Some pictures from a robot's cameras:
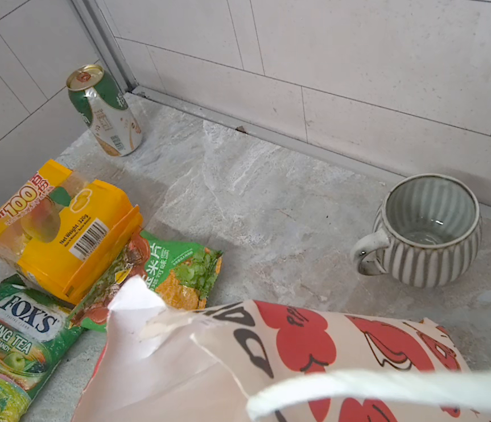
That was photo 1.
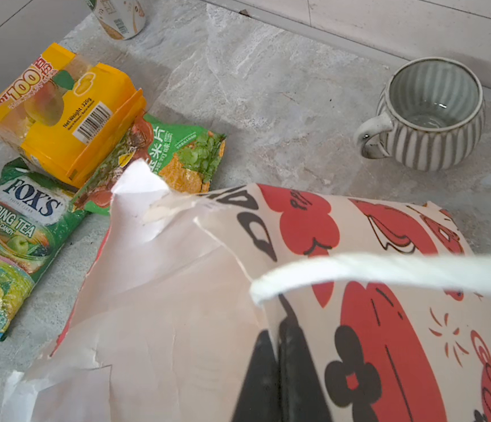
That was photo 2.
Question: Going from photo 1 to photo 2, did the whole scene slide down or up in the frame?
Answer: up

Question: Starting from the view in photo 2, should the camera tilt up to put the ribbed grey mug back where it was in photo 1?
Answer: yes

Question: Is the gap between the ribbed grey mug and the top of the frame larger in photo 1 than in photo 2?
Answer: yes

